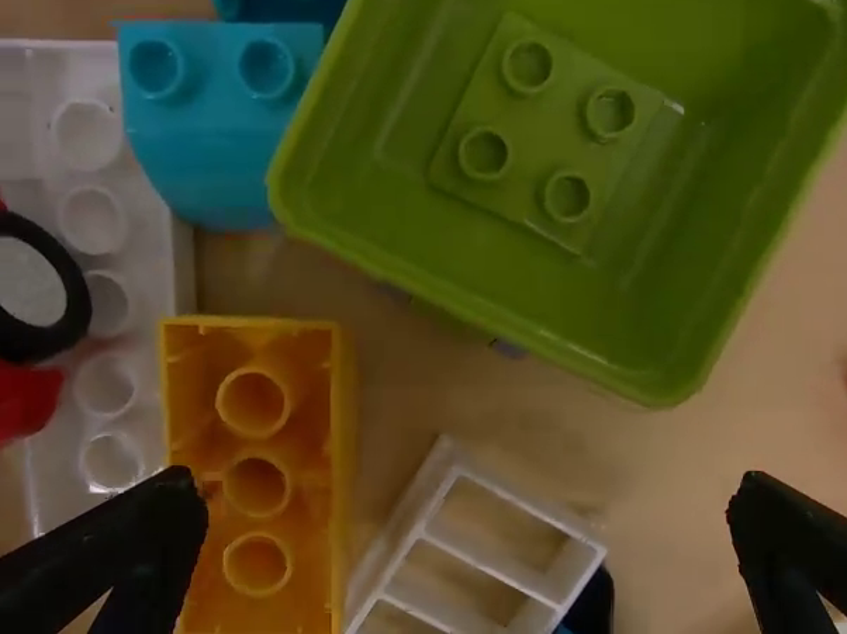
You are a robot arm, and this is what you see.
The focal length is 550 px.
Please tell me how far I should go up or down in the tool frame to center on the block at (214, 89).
Up: 0.065 m.
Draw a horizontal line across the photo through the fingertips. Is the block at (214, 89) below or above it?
Above.
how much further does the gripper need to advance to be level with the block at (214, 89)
0.021 m.
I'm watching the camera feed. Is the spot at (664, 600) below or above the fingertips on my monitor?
Below.
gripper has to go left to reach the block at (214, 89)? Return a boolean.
True
